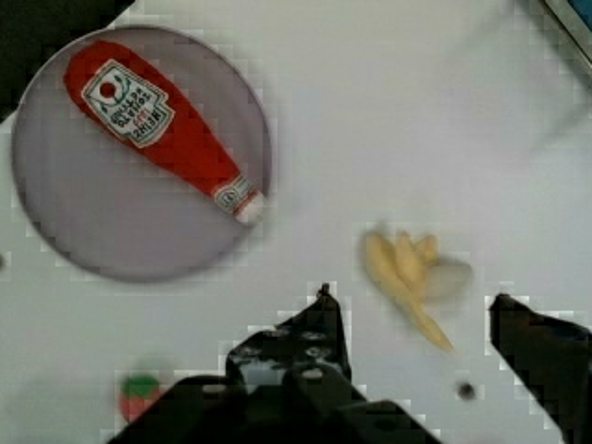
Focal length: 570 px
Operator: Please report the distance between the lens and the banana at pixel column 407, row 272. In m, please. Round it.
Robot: 0.57 m
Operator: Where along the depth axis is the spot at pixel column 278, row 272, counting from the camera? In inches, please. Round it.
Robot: 23 in
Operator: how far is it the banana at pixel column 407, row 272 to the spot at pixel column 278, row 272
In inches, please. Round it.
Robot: 5 in
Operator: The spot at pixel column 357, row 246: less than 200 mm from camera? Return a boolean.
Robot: false
